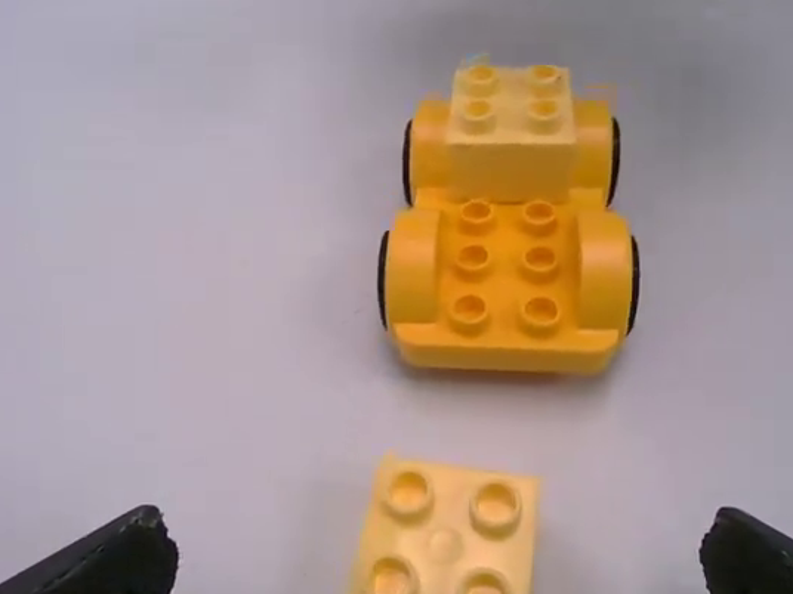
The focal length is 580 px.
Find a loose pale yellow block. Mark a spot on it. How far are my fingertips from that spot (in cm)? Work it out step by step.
Where the fingertips would meet: pixel (434, 540), depth: about 9.5 cm
Loose pale yellow block: pixel (441, 577), depth: about 10.2 cm
Ahead = object depth - fingertip depth = 10.2 - 9.5 = 0.7 cm
Right of the fingertips: about 0.1 cm
Down from the fingertips: about 0.9 cm
Total distance = sqrt(ahead^2 + right^2 + down^2) = sqrt(0.7^2 + 0.1^2 + 0.9^2) = 1.1 cm
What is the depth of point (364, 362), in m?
0.155
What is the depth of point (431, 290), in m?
0.133
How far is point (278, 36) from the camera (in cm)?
26.3
